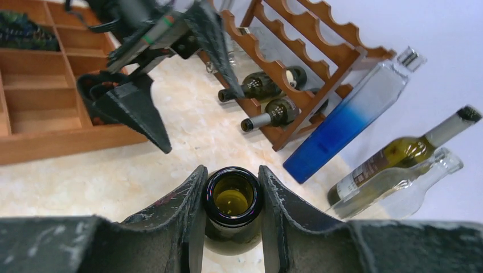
The blue bottle at (376, 92): how wide? Roughly is fine.

approx. 2in

Please give distance of the green wine bottle at (260, 89) from the wine rack at (354, 57). Roughly is fine.

approx. 10in

Tell me the actual length of the blue bottle at (376, 92). Roughly is fine.

approx. 12in

Is the green wine bottle at (260, 89) nearer the camera than the blue bottle at (376, 92), or is it the reverse?

the blue bottle

